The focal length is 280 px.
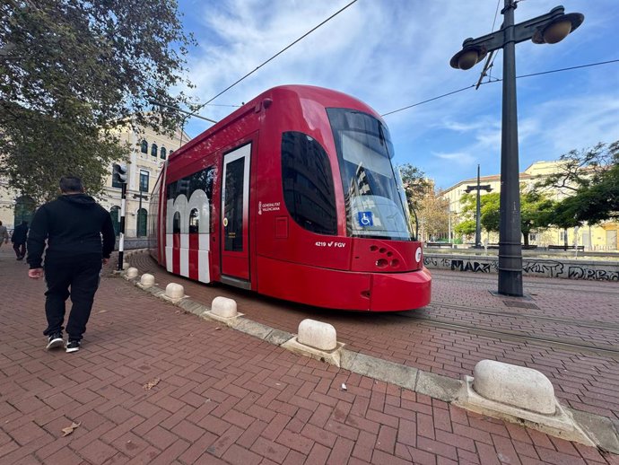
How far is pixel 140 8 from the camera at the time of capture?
7.85 meters

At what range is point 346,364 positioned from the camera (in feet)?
9.73

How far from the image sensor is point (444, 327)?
4.32 meters

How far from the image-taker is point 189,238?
699 cm

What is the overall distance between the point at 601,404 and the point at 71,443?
4.04 meters

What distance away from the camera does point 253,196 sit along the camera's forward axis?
4.98 m

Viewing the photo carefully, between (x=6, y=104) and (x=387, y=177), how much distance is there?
381 inches

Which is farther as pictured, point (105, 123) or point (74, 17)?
point (105, 123)

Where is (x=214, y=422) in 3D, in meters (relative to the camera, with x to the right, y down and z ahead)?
(-0.70, 1.40, 2.08)

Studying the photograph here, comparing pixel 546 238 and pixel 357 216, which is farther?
pixel 546 238

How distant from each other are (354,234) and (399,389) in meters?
2.00

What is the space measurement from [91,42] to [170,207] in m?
4.14

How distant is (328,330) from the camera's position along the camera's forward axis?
3201mm

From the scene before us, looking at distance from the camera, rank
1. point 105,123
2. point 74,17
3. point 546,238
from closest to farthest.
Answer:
point 74,17 < point 105,123 < point 546,238

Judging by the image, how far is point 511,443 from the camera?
1.91 m

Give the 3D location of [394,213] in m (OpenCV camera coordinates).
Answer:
(1.32, -0.30, 4.40)

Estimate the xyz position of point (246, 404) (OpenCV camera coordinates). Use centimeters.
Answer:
(-51, 139, 229)

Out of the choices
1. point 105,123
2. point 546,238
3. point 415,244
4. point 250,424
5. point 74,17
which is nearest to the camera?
point 250,424

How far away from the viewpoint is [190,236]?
6.95 metres

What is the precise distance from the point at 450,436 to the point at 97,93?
9.28 meters

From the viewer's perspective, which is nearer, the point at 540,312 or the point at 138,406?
the point at 138,406

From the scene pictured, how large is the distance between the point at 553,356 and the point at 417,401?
2.17 metres

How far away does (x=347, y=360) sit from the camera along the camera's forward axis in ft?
9.86
